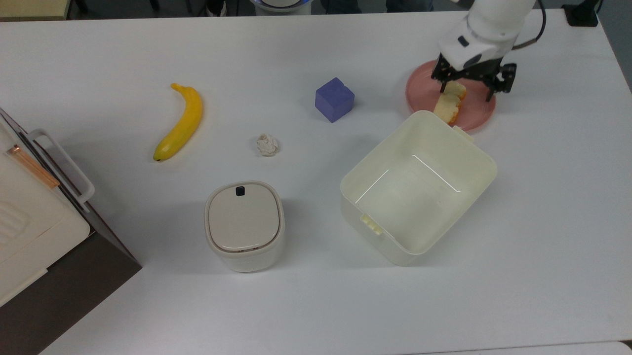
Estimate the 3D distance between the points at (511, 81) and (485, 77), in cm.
4.9
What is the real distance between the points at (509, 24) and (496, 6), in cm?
4.7
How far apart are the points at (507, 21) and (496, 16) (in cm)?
1.9
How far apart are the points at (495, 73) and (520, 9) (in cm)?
19.1
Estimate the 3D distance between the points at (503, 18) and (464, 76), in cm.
18.8
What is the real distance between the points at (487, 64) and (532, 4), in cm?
13.9
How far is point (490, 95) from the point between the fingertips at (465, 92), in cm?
5.2
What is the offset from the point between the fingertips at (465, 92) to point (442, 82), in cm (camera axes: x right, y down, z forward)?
-5.3, -1.8, -2.1
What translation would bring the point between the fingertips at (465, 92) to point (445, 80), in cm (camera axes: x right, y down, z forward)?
-5.3, -1.8, -3.7
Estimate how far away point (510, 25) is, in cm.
67.9
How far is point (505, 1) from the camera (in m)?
0.631
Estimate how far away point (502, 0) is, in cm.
63.3
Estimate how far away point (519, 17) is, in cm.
66.0
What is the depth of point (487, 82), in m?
0.842
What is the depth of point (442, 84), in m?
0.902
